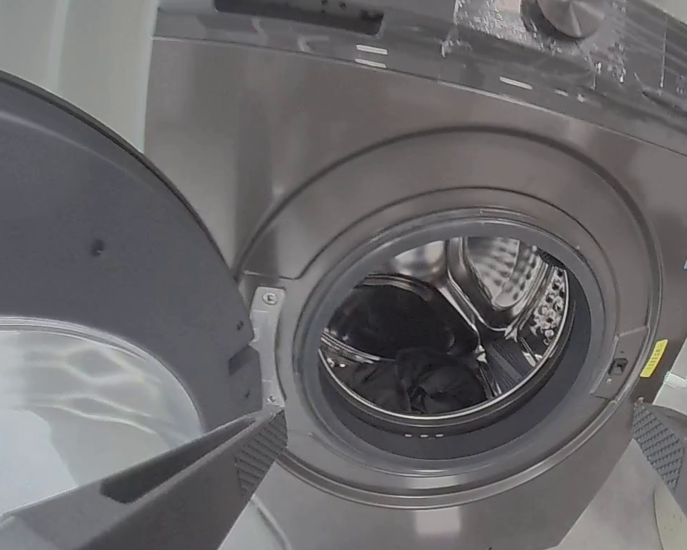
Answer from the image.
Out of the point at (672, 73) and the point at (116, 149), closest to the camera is the point at (116, 149).
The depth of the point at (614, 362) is 342 millimetres.
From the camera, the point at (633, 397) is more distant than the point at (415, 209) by 82 millimetres.
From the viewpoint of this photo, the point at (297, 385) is 359 millimetres away.
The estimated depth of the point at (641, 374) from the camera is 345 millimetres.
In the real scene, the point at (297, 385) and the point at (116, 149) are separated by 265 millimetres, point to point.
